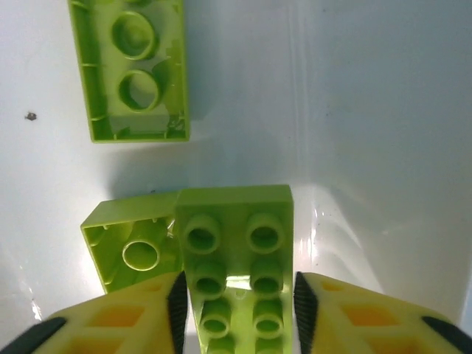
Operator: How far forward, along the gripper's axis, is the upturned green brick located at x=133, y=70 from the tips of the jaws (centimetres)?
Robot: 2.6 centimetres
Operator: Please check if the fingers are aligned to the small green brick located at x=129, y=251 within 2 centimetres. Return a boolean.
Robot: false
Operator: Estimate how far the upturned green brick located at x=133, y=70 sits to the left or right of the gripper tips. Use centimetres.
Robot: left: 3.3 centimetres
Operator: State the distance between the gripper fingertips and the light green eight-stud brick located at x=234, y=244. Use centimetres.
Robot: 1.8 centimetres
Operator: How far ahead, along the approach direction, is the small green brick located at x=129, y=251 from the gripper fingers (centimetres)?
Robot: 1.1 centimetres
